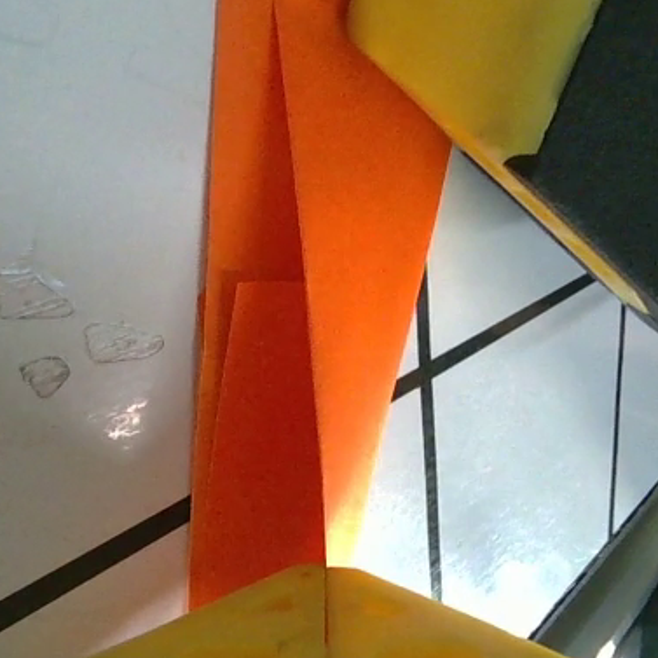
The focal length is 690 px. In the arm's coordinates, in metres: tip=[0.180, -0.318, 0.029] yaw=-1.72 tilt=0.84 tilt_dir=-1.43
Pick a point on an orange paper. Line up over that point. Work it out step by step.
Orange paper: pixel (330, 164)
Going straight down, the gripper lands at: (233, 557)
Gap right in the picture ≈ 0.022 m
Gap up in the picture ≈ 0.058 m
Picture right, in the arm's axes = (cos(yaw), sin(yaw)) = (cos(-1.72), sin(-1.72)) = (-0.149, -0.989)
Picture up, in the arm's axes = (-sin(yaw), cos(yaw)) = (0.989, -0.149)
Move = gap right × picture right + gap up × picture up = 0.022 × (-0.149, -0.989) + 0.058 × (0.989, -0.149) = (0.054, -0.030) m
Goal = tip + move = (0.180, -0.318) + (0.054, -0.030) = (0.234, -0.348) m
Length of the move = √(0.054² + (-0.030)²) = 0.062 m
Lined up before moving (within 0.02 m)? 0.062 ≥ 0.02, so no
